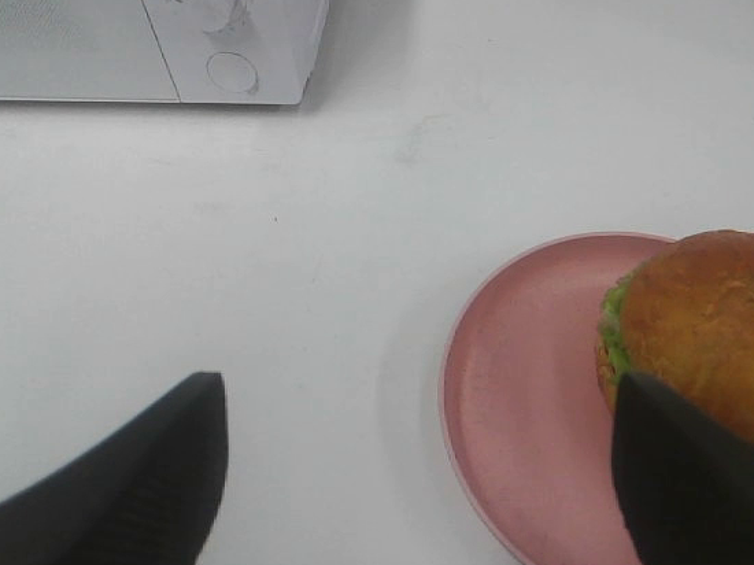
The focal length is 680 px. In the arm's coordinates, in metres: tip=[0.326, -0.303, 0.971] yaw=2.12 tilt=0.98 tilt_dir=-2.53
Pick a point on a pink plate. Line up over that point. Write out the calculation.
Pink plate: at (525, 392)
Where the gripper would land: below the image
Offset right in the image ~ 0.041 m
Offset up in the image ~ 0.102 m
Image right, in the arm's axes = (cos(yaw), sin(yaw)) = (cos(2.12), sin(2.12)) = (-0.522, 0.853)
Image up, in the arm's axes = (-sin(yaw), cos(yaw)) = (-0.853, -0.522)
Move = offset right * image right + offset up * image up = 0.041 * (-0.522, 0.853) + 0.102 * (-0.853, -0.522) = (-0.108, -0.018) m
Goal = tip + move = (0.326, -0.303) + (-0.108, -0.018) = (0.218, -0.321) m
Length of the move = sqrt((-0.108)**2 + (-0.018)**2) = 0.109 m
Lined up already (within 0.02 m)? 0.109 >= 0.02, so no
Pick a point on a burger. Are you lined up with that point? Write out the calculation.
Burger: at (736, 339)
Where the gripper would land: below the image
Offset right in the image ~ 0.124 m
Offset up in the image ~ 0.090 m
Image right, in the arm's axes = (cos(yaw), sin(yaw)) = (cos(2.12), sin(2.12)) = (-0.522, 0.853)
Image up, in the arm's axes = (-sin(yaw), cos(yaw)) = (-0.853, -0.522)
Move = offset right * image right + offset up * image up = 0.124 * (-0.522, 0.853) + 0.090 * (-0.853, -0.522) = (-0.141, 0.059) m
Goal = tip + move = (0.326, -0.303) + (-0.141, 0.059) = (0.185, -0.244) m
Length of the move = sqrt((-0.141)**2 + 0.059**2) = 0.153 m
Lined up (within 0.02 m)? 0.153 >= 0.02, so no
